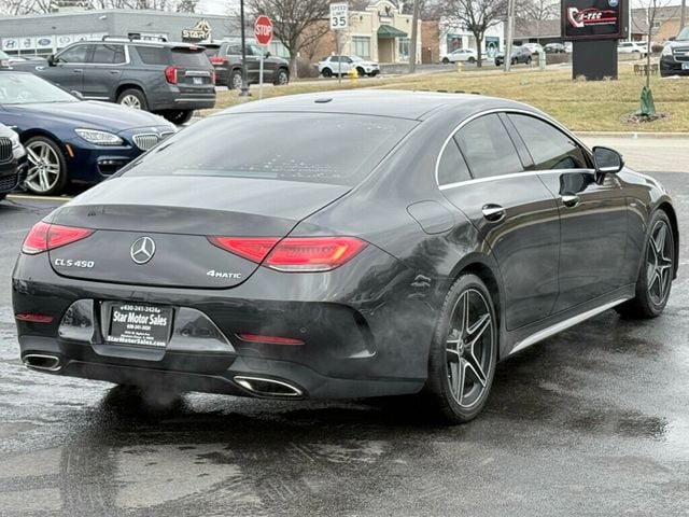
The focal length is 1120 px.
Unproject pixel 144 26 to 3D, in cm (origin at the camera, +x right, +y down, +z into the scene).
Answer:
(-1178, -1368, 6600)

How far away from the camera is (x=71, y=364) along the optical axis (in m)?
4.81

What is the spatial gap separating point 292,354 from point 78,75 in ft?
71.0

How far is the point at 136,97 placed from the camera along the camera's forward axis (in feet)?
81.0

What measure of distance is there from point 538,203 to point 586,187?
0.67 metres

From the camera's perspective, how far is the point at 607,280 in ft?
21.7

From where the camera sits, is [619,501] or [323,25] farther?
[323,25]

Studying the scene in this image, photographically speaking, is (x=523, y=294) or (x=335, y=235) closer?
(x=335, y=235)

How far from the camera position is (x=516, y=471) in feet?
15.0

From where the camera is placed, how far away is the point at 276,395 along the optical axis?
15.0ft

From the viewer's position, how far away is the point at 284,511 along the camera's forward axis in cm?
410

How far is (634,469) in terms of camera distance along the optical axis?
15.1ft

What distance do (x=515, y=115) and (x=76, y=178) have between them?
838cm

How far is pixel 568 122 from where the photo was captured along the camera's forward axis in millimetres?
24688

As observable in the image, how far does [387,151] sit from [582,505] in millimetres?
1909

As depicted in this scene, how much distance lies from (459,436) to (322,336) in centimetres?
93

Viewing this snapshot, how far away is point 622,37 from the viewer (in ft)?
109

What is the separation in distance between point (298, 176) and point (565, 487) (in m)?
1.82

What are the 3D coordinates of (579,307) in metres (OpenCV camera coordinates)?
(1.33, 0.28, 6.33)

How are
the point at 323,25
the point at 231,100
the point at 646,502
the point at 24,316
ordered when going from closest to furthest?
the point at 646,502, the point at 24,316, the point at 231,100, the point at 323,25

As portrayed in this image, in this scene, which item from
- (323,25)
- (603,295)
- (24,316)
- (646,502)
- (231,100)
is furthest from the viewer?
(323,25)

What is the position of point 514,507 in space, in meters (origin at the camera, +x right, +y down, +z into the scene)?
(0.63, 0.93, 4.16)

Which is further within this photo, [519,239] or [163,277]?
[519,239]
